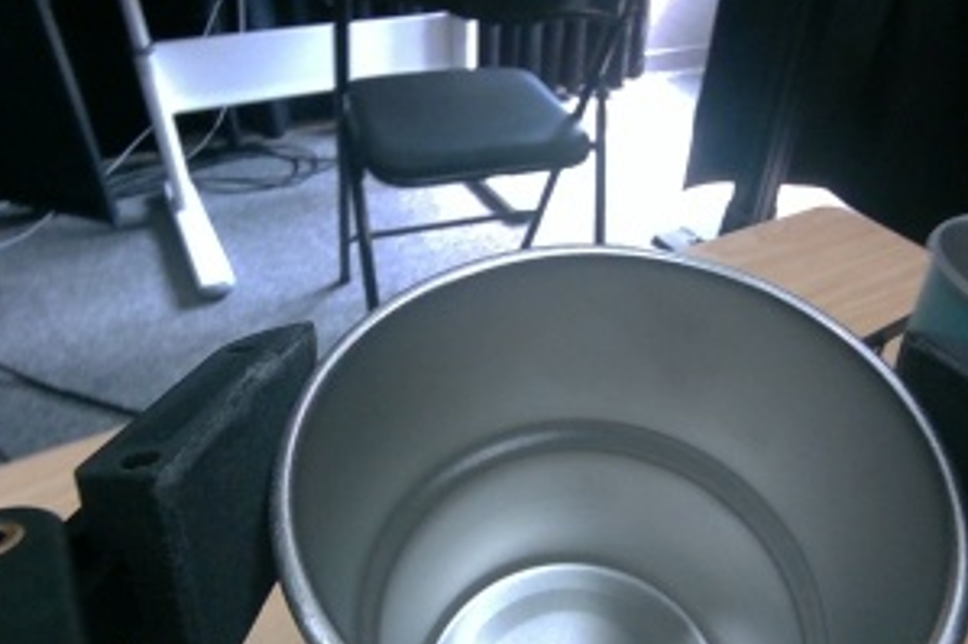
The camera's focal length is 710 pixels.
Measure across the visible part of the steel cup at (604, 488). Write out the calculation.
Actual size ≈ 7.1 cm
Endpoints: (276, 488), (956, 488)
Size in pixels = 956 - 276 = 680 px
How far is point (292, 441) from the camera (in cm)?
7.5
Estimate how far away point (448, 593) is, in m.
0.107
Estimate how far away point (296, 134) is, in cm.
209.7
